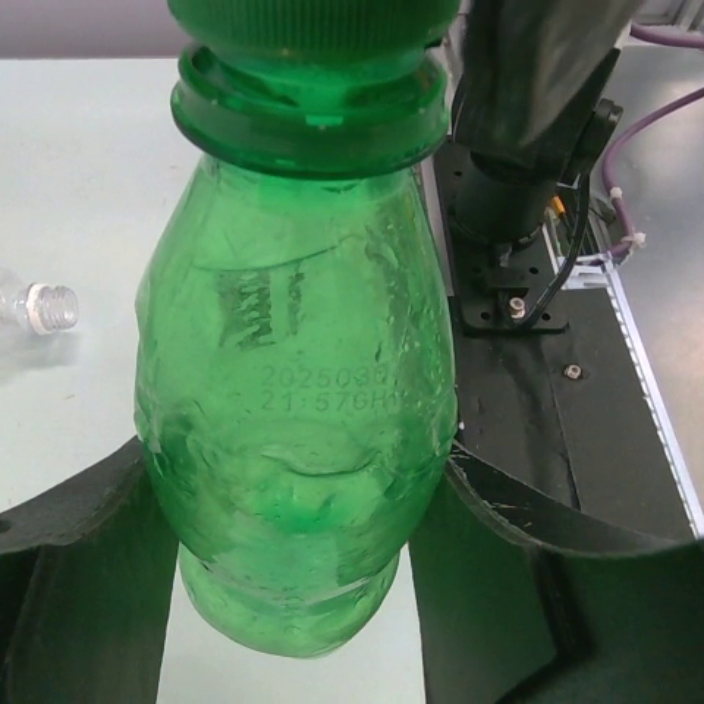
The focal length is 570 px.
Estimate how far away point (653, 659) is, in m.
0.047
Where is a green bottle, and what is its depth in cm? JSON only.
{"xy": [297, 385], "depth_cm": 8.2}
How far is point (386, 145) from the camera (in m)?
0.070
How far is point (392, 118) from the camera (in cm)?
6.9
